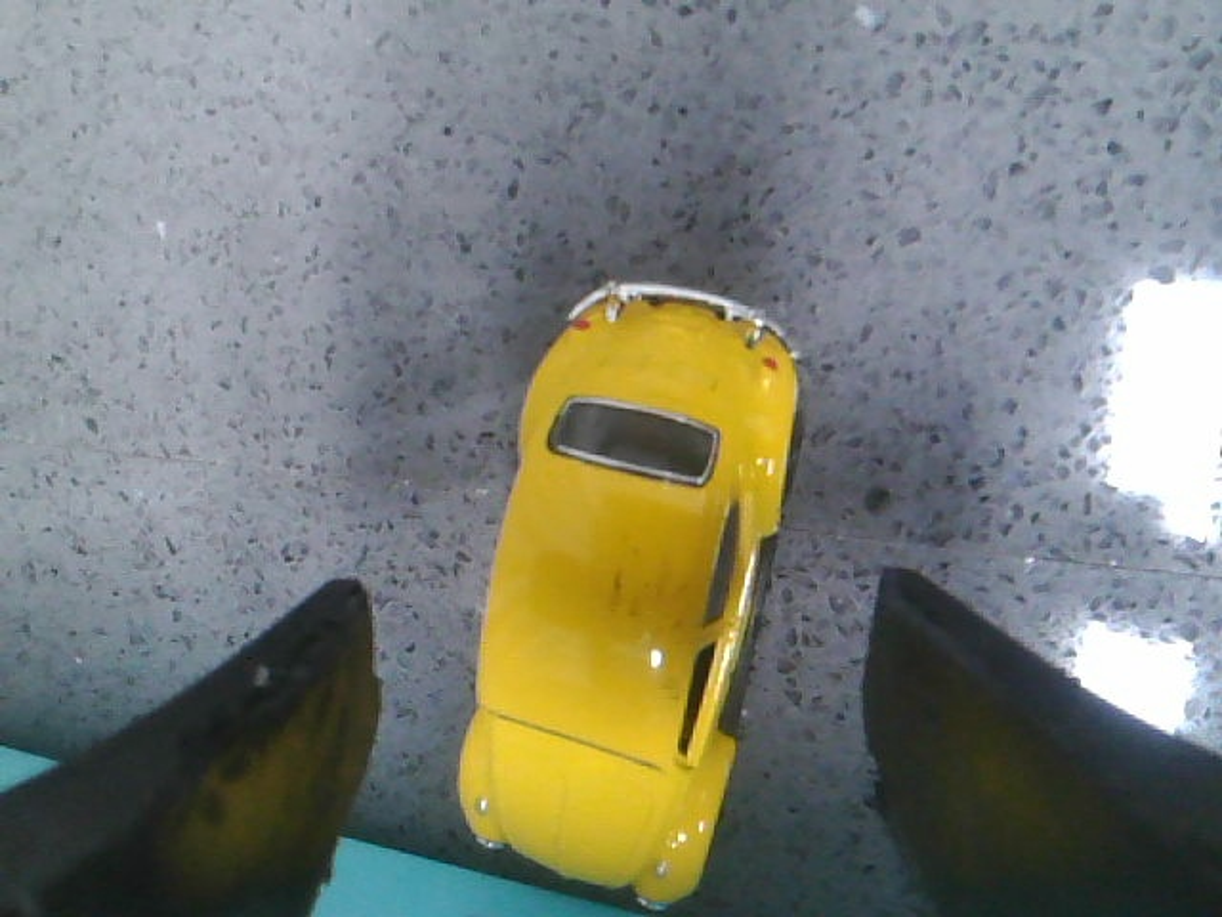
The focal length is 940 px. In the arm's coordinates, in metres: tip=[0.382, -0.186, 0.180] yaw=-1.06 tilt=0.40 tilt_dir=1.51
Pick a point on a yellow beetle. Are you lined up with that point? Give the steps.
Yellow beetle: at (659, 415)
Where the gripper would land: (658, 625)
Offset right in the image ≈ -0.003 m
Offset up in the image ≈ 0.031 m
Image right, in the arm's axes = (cos(yaw), sin(yaw)) = (cos(-1.06), sin(-1.06)) = (0.489, -0.872)
Image up, in the arm's axes = (-sin(yaw), cos(yaw)) = (0.872, 0.489)
Move = offset right × image right + offset up × image up = -0.003 × (0.489, -0.872) + 0.031 × (0.872, 0.489) = (0.026, 0.018) m
Target = tip + move = (0.382, -0.186) + (0.026, 0.018) = (0.408, -0.168) m
Length of the move = √(0.026² + 0.018²) = 0.032 m
Lined up (within 0.02 m)? 0.032 ≥ 0.02, so no
